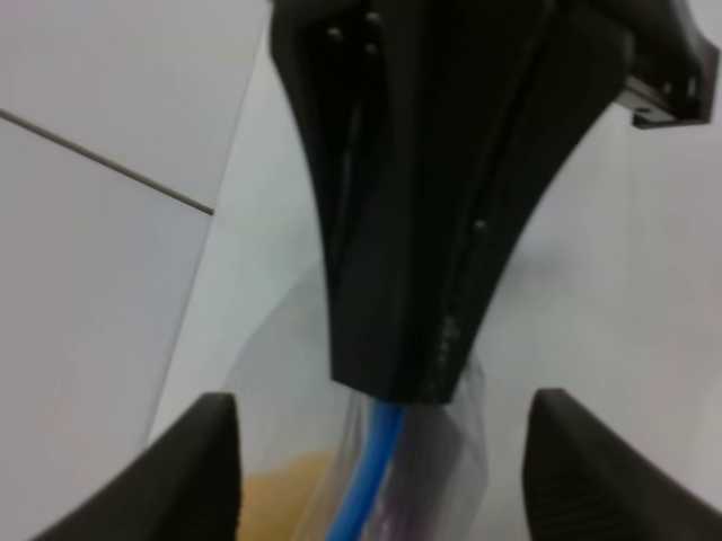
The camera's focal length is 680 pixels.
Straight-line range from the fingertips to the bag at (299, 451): 0.27 m.
